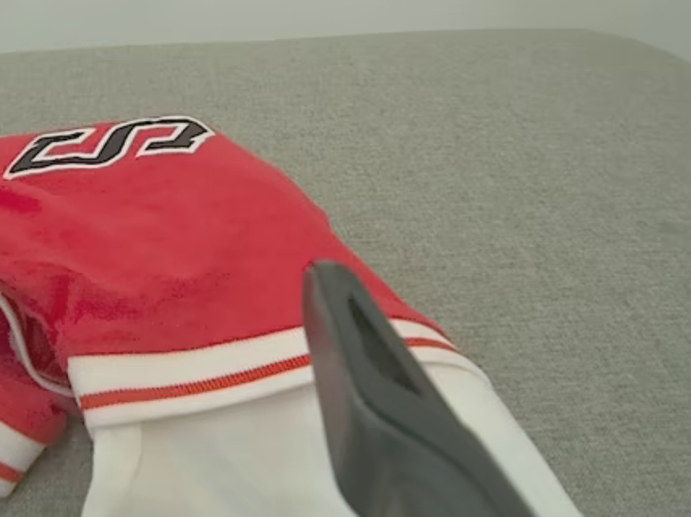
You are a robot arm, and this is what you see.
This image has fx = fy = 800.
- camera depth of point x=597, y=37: 0.567 m
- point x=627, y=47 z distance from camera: 0.550 m
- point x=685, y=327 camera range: 0.297 m
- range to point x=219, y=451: 0.192 m
